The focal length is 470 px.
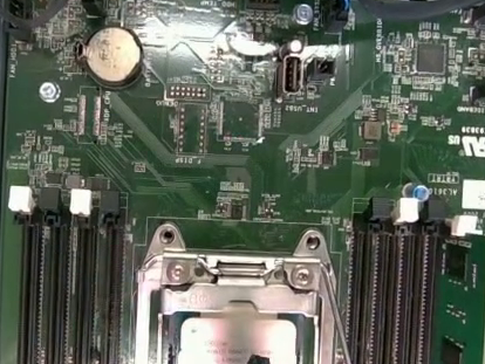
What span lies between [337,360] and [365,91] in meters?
0.106

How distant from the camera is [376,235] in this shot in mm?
182

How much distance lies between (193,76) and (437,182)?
105 mm

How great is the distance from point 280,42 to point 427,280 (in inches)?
4.26

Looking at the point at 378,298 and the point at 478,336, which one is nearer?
the point at 478,336

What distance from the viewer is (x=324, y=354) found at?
0.180 meters

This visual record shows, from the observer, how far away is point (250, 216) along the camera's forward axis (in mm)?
180

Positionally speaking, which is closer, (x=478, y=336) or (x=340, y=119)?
(x=478, y=336)

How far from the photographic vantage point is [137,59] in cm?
16.9

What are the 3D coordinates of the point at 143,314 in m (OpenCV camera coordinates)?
(-0.037, 0.050, 0.172)

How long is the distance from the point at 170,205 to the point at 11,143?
6.4cm

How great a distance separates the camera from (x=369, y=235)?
0.597 ft

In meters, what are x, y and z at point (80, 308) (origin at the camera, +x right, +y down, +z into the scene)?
(-0.061, 0.047, 0.169)

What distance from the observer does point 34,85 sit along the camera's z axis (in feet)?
0.560

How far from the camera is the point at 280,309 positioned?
17.3cm

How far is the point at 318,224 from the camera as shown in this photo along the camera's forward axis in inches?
7.21
